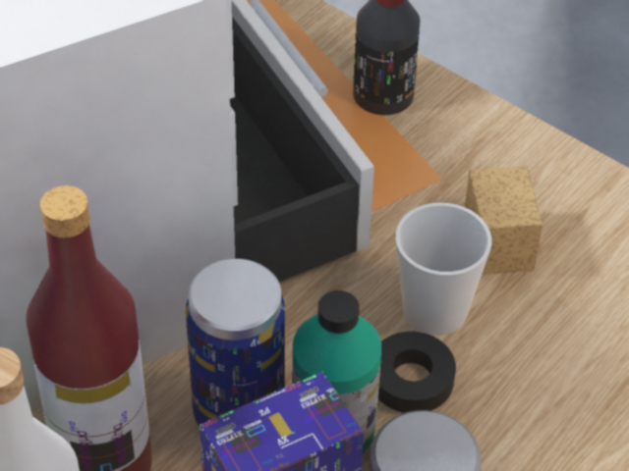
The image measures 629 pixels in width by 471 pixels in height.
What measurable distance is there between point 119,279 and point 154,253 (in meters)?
0.033

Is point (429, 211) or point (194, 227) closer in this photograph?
point (194, 227)

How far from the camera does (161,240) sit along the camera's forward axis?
3.951 ft

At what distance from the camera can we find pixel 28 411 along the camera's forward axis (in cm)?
95.9

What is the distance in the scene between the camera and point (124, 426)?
115.4cm

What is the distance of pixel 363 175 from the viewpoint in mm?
1299

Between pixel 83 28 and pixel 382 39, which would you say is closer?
pixel 83 28

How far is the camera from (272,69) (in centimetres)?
139.9

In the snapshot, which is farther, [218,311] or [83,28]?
[218,311]

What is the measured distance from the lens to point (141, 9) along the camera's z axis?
104.6 centimetres

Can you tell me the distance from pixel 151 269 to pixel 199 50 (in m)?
0.212

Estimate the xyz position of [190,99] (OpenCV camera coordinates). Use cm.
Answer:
(-8.7, -9.6, 111.2)

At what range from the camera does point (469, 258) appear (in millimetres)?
1319

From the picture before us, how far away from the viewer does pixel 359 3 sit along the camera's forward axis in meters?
3.051

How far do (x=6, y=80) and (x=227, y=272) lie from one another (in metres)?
0.242

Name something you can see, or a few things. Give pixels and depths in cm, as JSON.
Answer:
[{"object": "bottle", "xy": [87, 345], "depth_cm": 107.3}, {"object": "jar", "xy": [234, 337], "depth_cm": 114.6}]

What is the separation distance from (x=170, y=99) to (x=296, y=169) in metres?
0.322

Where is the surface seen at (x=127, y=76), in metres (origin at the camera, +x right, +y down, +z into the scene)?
(-0.126, -0.108, 1.067)
